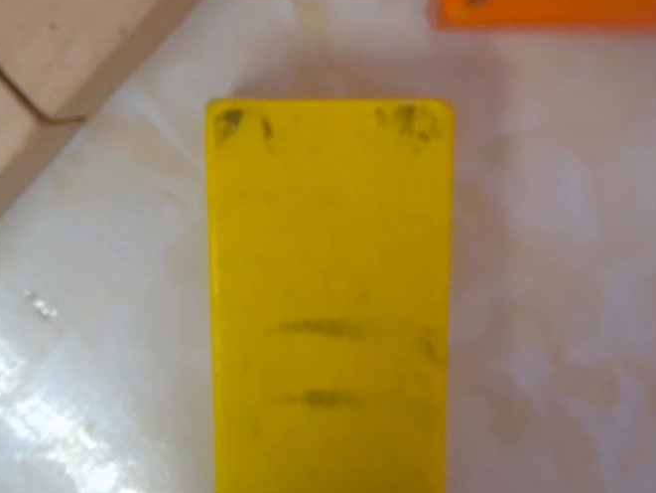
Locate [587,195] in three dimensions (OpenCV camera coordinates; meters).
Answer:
(0.035, -0.007, 0.092)

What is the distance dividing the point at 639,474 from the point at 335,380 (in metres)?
0.053

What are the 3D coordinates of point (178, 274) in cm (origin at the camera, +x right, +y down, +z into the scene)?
(-2.1, 0.3, 9.4)

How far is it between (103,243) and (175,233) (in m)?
0.010

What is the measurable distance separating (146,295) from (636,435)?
2.89 inches

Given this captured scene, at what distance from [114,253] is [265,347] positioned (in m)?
0.029

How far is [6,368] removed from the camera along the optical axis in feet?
0.320

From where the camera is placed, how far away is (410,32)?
3.43 inches

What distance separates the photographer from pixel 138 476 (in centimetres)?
10.1

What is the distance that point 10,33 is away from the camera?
0.250 ft

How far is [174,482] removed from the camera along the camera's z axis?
0.101 m

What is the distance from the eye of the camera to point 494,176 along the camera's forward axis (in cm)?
9.2

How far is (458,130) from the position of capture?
90 millimetres

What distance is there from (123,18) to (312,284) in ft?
0.119

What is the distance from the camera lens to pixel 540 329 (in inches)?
3.80

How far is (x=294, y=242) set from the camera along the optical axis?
0.251 feet

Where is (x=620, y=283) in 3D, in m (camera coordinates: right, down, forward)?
(0.041, 0.005, 0.095)
